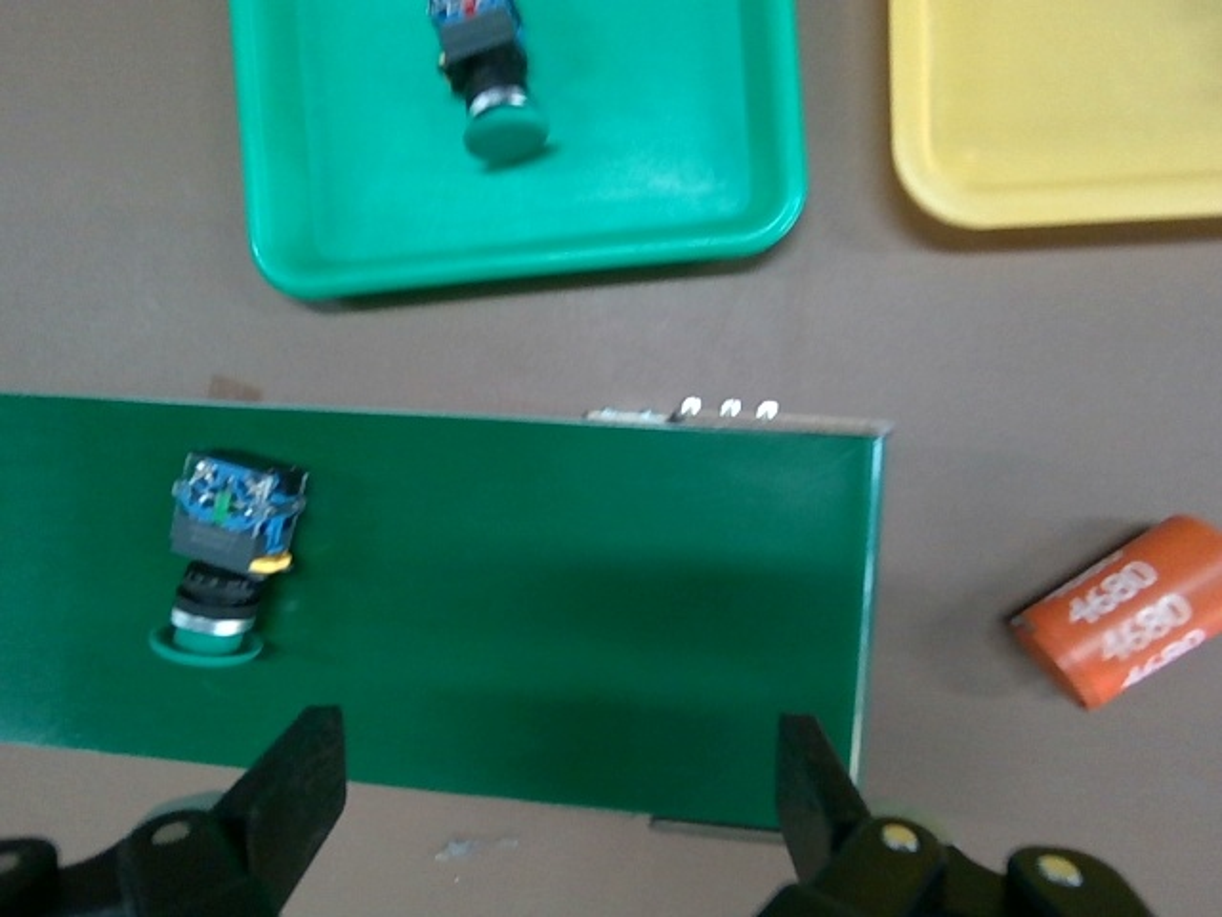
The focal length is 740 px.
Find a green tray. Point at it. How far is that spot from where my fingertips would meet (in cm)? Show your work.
Where the fingertips would meet: at (567, 730), depth ~ 16.4 cm
Green tray: at (631, 209), depth ~ 34.1 cm
Forward = object depth - fingertip depth = 34.1 - 16.4 = 17.7 cm
Right of the fingertips ~ 1.8 cm
Down from the fingertips ~ -17.6 cm
Total distance = sqrt(forward**2 + right**2 + down**2) = sqrt(17.7**2 + 1.8**2 + (-17.6)**2) = 25.0 cm
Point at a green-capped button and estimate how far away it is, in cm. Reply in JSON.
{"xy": [228, 554], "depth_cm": 27.7}
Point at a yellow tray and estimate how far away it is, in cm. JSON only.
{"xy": [1068, 174], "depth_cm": 31.7}
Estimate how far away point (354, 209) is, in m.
0.357
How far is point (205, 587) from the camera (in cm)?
27.9
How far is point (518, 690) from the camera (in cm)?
28.5
